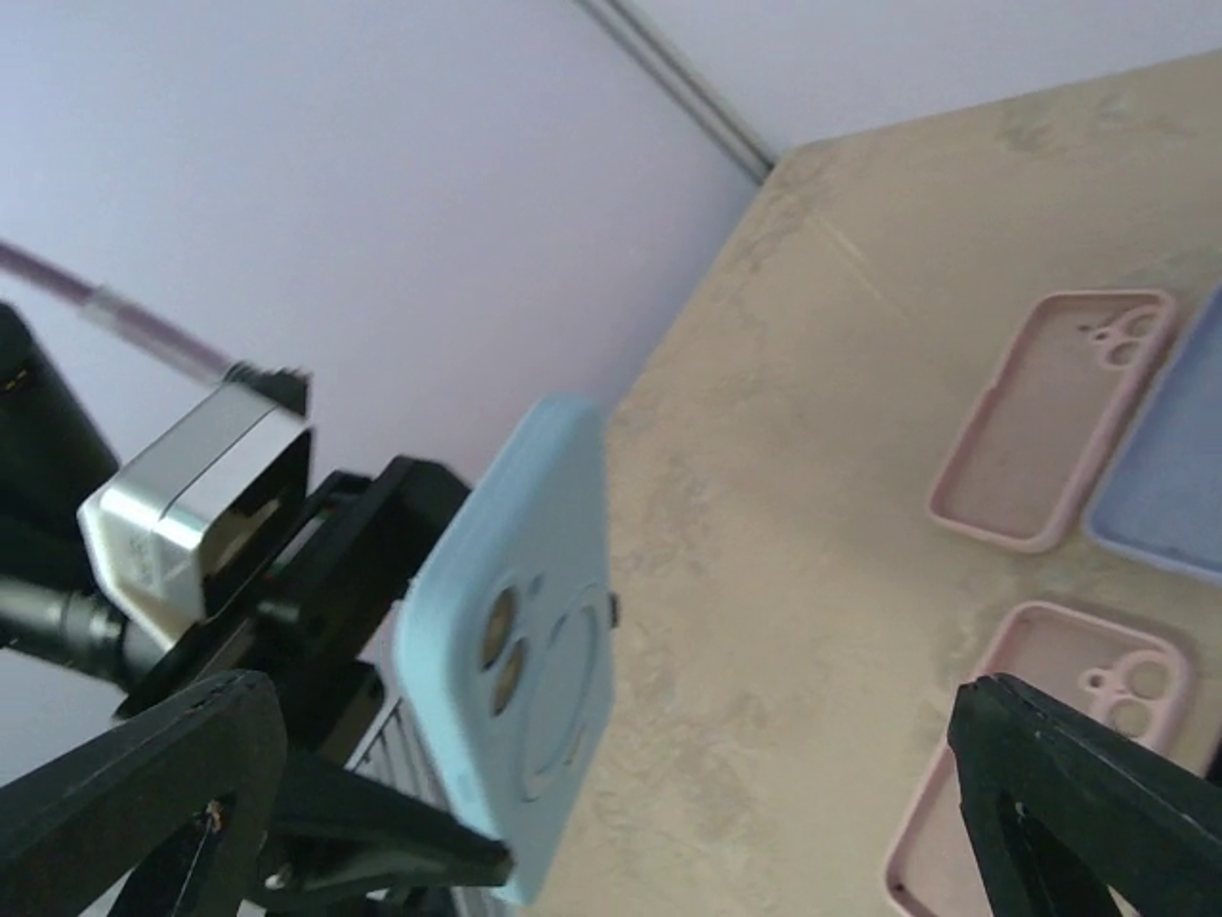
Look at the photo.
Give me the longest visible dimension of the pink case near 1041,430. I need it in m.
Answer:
0.157m
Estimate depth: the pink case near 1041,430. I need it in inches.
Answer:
15.6in
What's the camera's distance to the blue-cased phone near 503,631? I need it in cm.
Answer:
14.5cm
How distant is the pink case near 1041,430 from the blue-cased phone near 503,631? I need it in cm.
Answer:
35.8cm
